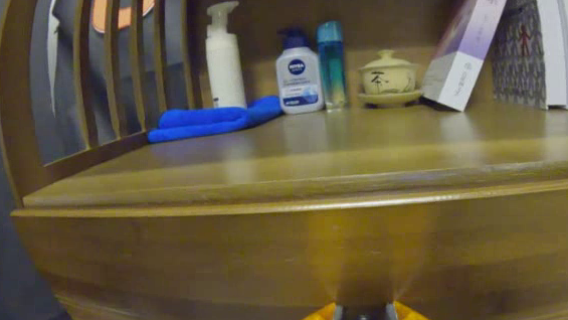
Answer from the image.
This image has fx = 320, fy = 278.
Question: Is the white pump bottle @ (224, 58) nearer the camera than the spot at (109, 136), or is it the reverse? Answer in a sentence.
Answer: The spot at (109, 136) is in front.

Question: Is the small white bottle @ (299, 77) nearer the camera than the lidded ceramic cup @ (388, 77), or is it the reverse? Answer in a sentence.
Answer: The lidded ceramic cup is in front.

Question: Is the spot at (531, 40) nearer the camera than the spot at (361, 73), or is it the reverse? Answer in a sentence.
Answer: The spot at (531, 40) is in front.

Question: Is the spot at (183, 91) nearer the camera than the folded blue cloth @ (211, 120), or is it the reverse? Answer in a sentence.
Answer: The folded blue cloth @ (211, 120) is in front.

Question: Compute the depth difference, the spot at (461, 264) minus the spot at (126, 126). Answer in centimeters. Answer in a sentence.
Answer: I'd say -23 cm.

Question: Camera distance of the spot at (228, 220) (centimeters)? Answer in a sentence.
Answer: The spot at (228, 220) sits about 13 cm away.

